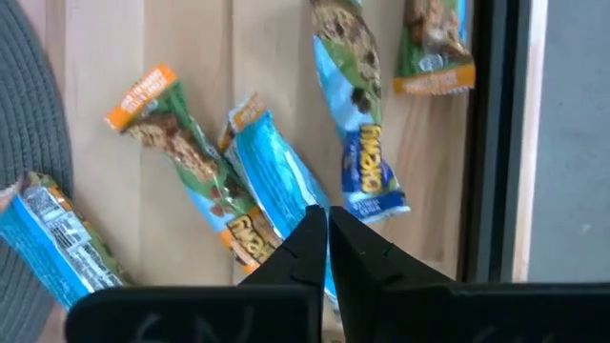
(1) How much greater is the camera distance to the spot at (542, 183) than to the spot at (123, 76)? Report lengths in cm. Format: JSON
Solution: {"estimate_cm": 74.2}
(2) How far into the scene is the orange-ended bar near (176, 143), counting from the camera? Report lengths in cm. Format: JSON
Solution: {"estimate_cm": 15.0}
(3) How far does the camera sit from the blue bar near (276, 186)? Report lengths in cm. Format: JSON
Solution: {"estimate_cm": 14.9}
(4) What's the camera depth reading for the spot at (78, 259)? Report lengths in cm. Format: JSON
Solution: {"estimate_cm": 15.5}
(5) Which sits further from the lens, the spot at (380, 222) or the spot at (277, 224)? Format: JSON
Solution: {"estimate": "spot at (380, 222)"}
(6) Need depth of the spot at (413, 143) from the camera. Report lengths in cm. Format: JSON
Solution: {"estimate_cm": 17.2}
